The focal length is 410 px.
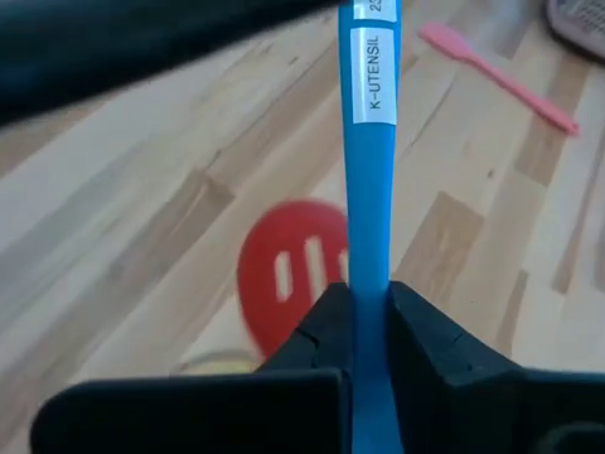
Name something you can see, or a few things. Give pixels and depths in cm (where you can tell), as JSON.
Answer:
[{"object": "red slotted spoon", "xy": [290, 270]}, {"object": "blue spatula", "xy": [364, 151], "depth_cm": 10.1}]

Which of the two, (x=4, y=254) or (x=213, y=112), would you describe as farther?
(x=213, y=112)

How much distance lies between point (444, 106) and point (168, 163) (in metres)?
0.267

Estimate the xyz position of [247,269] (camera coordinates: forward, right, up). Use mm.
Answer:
(289, -38, -30)

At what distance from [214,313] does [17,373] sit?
110mm

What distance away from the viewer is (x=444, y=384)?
60mm

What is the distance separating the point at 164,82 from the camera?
35.0 centimetres

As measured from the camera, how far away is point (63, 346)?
0.809 ft

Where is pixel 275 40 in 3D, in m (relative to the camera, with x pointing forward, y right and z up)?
(0.399, -0.026, 0.180)

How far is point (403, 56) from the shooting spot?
0.423 m

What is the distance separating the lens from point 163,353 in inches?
9.98

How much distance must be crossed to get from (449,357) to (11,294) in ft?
0.904

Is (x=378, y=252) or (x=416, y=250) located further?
(x=416, y=250)

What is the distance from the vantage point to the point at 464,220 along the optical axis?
33.9 centimetres

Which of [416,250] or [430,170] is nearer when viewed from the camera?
[416,250]

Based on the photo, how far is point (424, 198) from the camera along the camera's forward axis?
34.2 centimetres

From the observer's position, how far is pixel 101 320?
10.10 inches

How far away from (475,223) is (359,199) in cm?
27.4
